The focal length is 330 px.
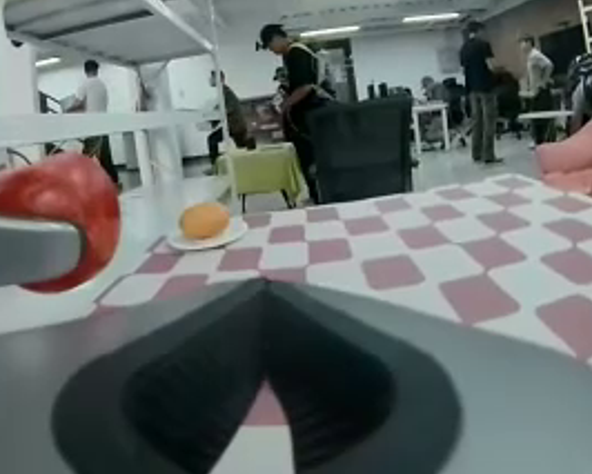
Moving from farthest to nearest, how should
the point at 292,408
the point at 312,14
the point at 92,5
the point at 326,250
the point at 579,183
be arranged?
the point at 312,14
the point at 579,183
the point at 92,5
the point at 326,250
the point at 292,408

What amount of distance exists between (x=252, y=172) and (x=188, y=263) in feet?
7.003

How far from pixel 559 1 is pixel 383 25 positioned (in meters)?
2.843

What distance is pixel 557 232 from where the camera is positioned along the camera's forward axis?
0.422m

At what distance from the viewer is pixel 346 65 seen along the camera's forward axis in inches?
171.85

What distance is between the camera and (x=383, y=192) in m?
1.611

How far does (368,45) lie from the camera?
428.4cm

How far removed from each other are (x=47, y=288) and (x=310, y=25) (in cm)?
498.0

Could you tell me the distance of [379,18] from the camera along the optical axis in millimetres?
4103

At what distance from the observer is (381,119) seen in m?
1.418

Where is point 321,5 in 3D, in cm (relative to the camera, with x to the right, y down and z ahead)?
(39.6, -318.5, 392.1)

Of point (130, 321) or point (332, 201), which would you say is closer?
point (130, 321)

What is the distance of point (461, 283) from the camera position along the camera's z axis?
0.382 m

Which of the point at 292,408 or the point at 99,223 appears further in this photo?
the point at 99,223

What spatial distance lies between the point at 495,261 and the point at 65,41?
1622mm

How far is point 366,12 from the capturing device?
401.8 cm

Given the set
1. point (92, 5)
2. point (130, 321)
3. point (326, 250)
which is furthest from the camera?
point (92, 5)

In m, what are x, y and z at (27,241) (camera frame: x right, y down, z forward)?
(-0.109, 0.009, 0.120)

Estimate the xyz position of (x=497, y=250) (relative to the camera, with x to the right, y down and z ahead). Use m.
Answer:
(0.265, 0.030, 0.427)

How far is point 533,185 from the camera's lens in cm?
60.7

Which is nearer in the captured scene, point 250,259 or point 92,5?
point 250,259

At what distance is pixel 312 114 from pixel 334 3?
367.5cm

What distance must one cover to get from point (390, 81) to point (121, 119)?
14.988 ft
